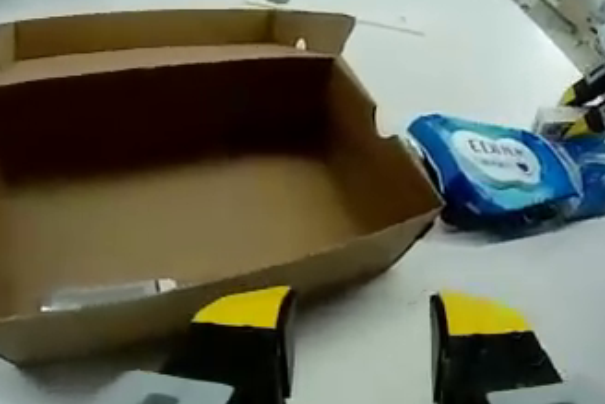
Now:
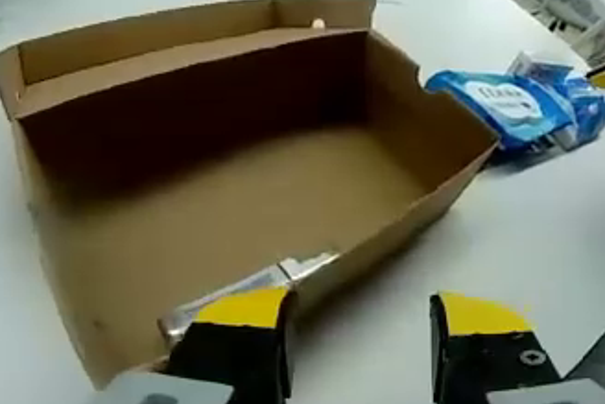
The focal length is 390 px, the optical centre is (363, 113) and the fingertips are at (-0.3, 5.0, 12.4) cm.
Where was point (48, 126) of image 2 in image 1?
[1, 103]
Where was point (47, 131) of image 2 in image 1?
out of view
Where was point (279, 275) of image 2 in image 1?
[151, 288]
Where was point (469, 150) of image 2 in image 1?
[410, 204]
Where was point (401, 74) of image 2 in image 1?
[356, 110]
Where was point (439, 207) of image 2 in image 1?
[373, 263]
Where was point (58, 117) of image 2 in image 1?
[12, 95]
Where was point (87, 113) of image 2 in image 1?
[43, 96]
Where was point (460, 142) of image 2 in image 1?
[403, 194]
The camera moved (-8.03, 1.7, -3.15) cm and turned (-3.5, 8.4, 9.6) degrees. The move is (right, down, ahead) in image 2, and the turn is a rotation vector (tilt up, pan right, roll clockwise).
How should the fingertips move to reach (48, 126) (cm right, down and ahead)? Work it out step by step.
Match in image 1: (1, 103)
Lens distortion: too large to triangulate
Estimated depth ≈ 17.3 cm
Right of the camera ≈ -18.5 cm
Down from the camera ≈ 0.8 cm
Offset = (right, down, depth) − fingertips = (-18.5, 0.8, 17.3) − (-0.3, 5.0, 12.4) = (-18.2, -4.2, 4.9) cm
If I closed now, would that point be between the fingertips? no
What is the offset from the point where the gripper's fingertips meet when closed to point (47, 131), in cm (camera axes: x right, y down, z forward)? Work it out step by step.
Match in image 1: out of view, so can't triangulate
Estimated depth ≈ 17.3 cm
Right of the camera ≈ -18.7 cm
Down from the camera ≈ 1.1 cm
Offset = (right, down, depth) − fingertips = (-18.7, 1.1, 17.3) − (-0.3, 5.0, 12.4) = (-18.4, -3.9, 4.9) cm
If I closed now, would that point be between the fingertips? no
